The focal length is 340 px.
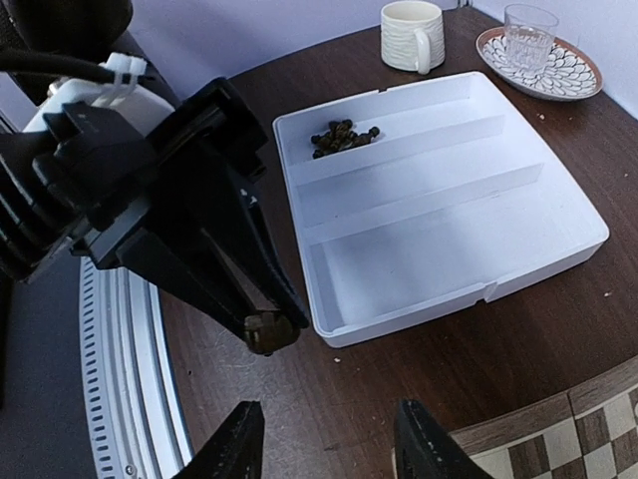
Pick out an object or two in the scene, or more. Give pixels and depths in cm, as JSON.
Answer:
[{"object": "white tray", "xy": [439, 230], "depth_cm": 31.3}]

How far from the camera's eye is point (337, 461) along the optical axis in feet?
0.745

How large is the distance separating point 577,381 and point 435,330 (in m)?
0.142

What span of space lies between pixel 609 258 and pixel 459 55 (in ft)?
1.279

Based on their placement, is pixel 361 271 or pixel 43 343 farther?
pixel 43 343

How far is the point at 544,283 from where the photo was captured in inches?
10.47

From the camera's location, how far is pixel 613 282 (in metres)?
0.247

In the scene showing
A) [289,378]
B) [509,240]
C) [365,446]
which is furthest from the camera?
[509,240]

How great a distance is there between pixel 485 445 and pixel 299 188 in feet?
1.003

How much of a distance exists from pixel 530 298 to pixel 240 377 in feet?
0.885

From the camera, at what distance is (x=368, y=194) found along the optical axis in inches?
13.76

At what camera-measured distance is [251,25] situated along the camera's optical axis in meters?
0.533

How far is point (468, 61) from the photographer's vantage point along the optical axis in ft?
1.504

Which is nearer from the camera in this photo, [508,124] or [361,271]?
[361,271]

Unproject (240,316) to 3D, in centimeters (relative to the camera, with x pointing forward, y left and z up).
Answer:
(13.3, 3.4, -3.3)

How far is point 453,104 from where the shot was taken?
1.322ft

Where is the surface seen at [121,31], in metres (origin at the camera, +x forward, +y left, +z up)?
(0.115, 0.092, 0.093)

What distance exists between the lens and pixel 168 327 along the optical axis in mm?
316
